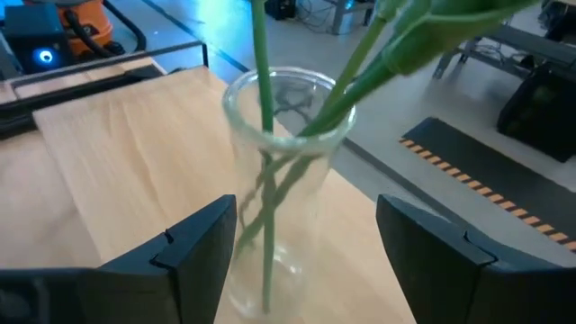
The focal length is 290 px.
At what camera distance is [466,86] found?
2.487 m

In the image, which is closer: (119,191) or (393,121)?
(119,191)

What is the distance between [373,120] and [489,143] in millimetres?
780

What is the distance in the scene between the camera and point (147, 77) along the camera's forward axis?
1.941 ft

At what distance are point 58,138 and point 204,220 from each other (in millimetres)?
271

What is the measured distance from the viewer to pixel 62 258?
33.5cm

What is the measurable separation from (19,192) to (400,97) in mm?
2319

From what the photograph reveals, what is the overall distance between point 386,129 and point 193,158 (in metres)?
1.861

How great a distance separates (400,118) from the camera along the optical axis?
6.793 ft

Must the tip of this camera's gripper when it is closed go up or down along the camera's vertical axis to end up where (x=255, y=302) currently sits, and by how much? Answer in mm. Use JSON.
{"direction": "down", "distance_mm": 69}

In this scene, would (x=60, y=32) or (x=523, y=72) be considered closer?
(x=60, y=32)

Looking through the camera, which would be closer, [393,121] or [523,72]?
[393,121]

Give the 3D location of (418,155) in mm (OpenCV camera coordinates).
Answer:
(812, -30, 1795)

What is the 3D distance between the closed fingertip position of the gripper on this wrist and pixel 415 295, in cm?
4.2

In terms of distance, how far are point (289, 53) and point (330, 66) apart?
390mm

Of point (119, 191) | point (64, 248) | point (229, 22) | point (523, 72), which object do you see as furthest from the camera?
point (229, 22)

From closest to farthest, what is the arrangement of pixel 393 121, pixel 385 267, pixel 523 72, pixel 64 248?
pixel 385 267, pixel 64 248, pixel 393 121, pixel 523 72

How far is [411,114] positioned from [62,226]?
215.1 centimetres

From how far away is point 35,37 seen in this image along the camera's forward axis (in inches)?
56.40

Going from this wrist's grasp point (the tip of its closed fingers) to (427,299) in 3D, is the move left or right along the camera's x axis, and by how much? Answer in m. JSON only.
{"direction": "right", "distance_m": 0.027}

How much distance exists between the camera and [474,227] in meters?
1.445

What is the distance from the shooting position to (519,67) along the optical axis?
224.3 cm

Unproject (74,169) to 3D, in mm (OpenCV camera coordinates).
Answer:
(-181, 8, 247)

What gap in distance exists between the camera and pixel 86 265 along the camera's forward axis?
33.3 centimetres

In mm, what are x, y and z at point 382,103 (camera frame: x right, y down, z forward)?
(710, -426, 2184)

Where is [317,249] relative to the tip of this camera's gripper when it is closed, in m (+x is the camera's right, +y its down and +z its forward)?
(0.012, 0.048, 0.109)

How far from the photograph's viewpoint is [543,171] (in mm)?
1792
